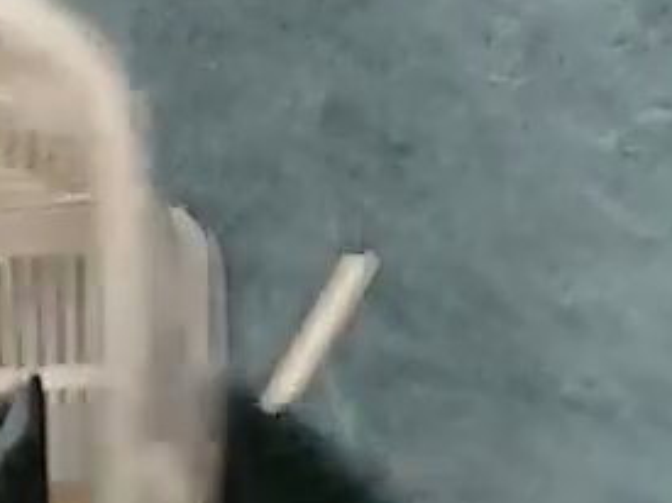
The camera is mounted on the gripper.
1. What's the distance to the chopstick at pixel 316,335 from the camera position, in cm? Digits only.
21.6
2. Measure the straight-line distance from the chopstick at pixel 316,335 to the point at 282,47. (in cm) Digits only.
5.5
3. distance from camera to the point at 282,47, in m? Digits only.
0.209
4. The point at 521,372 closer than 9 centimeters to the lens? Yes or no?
No.
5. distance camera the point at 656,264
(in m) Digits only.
0.219
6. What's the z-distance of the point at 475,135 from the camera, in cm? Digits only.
21.5
